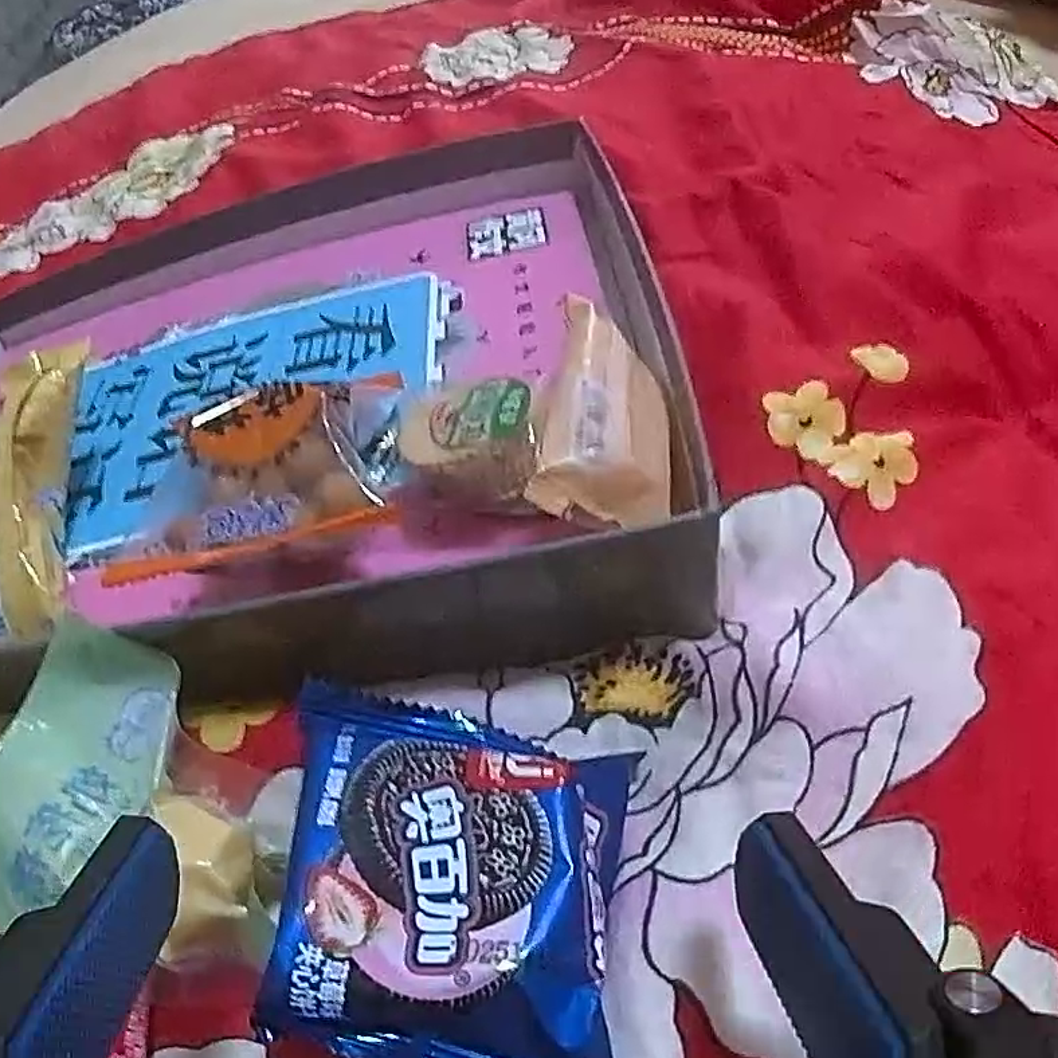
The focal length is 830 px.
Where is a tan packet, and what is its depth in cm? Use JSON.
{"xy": [602, 422], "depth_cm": 17.1}
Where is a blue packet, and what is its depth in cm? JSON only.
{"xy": [453, 870], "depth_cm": 13.8}
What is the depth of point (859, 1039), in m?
0.071
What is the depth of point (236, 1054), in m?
0.143
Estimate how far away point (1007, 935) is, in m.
0.112
